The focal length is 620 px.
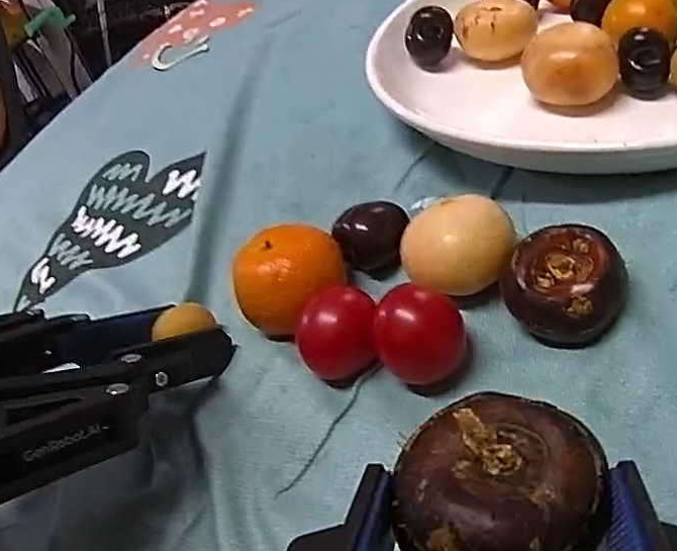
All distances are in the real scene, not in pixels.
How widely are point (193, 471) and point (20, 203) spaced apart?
14.19 inches

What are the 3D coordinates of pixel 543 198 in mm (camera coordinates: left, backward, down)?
(-81, -239, -32)

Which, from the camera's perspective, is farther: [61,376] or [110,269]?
[110,269]

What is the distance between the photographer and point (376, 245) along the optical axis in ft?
0.783

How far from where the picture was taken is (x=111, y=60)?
175.7cm

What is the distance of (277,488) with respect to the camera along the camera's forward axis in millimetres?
195

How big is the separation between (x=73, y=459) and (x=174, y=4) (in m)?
1.710

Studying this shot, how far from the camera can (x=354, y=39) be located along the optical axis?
0.423 meters

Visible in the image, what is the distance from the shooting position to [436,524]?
0.099 m

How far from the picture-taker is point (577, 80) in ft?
0.820

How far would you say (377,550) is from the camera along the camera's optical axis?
97 millimetres

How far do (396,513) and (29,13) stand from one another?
2.534m

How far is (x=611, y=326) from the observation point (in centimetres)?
18.8

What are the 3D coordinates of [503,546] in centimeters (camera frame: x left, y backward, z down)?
(-2.6, -9.3, 4.5)

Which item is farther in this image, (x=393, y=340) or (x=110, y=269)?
(x=110, y=269)

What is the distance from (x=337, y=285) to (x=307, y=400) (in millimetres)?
41

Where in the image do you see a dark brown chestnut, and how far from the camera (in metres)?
(501, 502), 0.097 metres
